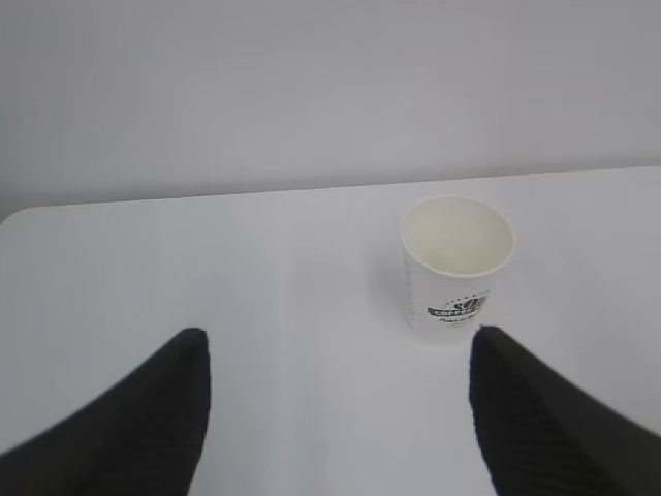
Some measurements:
what depth is the paper cup at pixel column 454, row 264 at
Answer in a sentence.

The camera sees the paper cup at pixel column 454, row 264 at a depth of 0.46 metres.

Find the depth of the spot at pixel column 411, row 223. Answer in a sentence.

The distance from the camera to the spot at pixel column 411, row 223 is 0.41 metres.

Please tell me the depth of the spot at pixel column 285, row 187 as seen from the camera. Answer in a sentence.

Measured from the camera, the spot at pixel column 285, row 187 is 0.65 metres away.

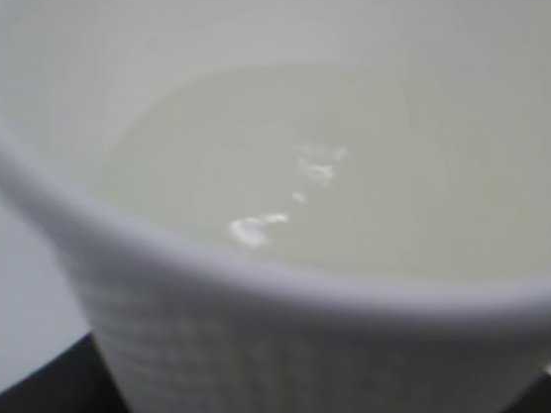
what depth is the spot at pixel column 79, row 320 at
Answer in a sentence.

The camera sees the spot at pixel column 79, row 320 at a depth of 0.28 metres.

Find the depth of the spot at pixel column 43, row 281. Answer in a sentence.

The distance from the camera to the spot at pixel column 43, row 281 is 0.30 metres.

Please tell me the depth of the spot at pixel column 19, row 234 as seen from the camera. Answer in a sentence.

Measured from the camera, the spot at pixel column 19, row 234 is 0.33 metres away.

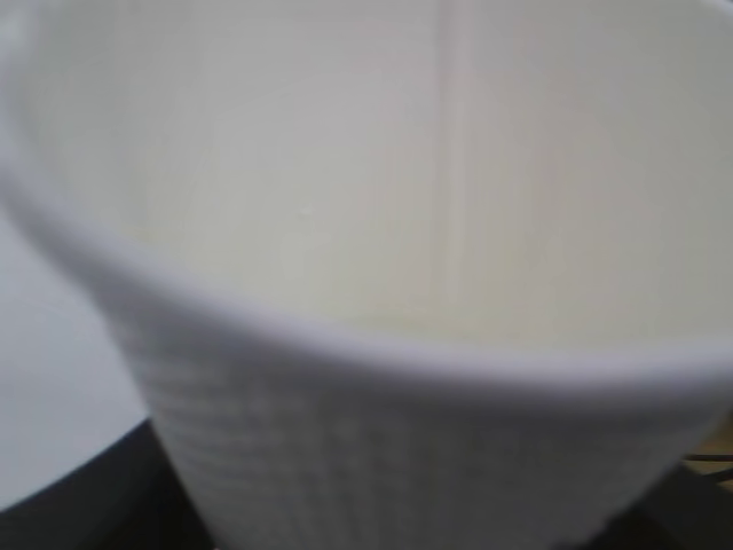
what depth is the spot at pixel column 58, row 447 at
Answer in a sentence.

The camera sees the spot at pixel column 58, row 447 at a depth of 0.27 metres.

Find the depth of the spot at pixel column 50, row 439. Answer in a sentence.

The distance from the camera to the spot at pixel column 50, row 439 is 0.27 metres.

Please tell me the depth of the spot at pixel column 40, row 342 as seen from the camera. Answer in a sentence.

Measured from the camera, the spot at pixel column 40, row 342 is 0.32 metres away.

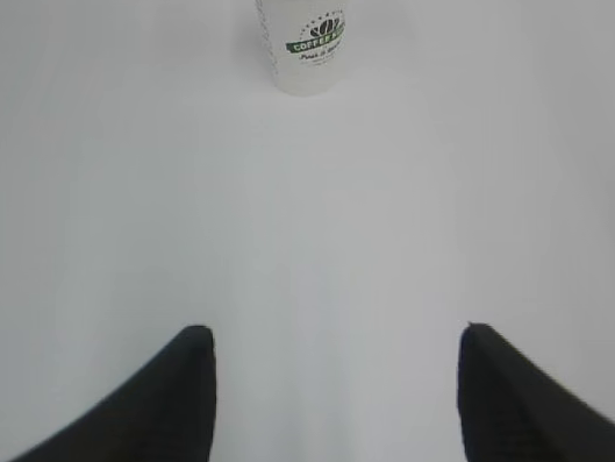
what depth is the paper cup at pixel column 301, row 22 at
Answer in a sentence.

The camera sees the paper cup at pixel column 301, row 22 at a depth of 0.42 metres.

Find the depth of the spot at pixel column 5, row 32. Answer in a sentence.

The distance from the camera to the spot at pixel column 5, row 32 is 0.56 metres.

Please tell me the depth of the spot at pixel column 234, row 56 as seen from the camera. Answer in a sentence.

Measured from the camera, the spot at pixel column 234, row 56 is 0.53 metres away.

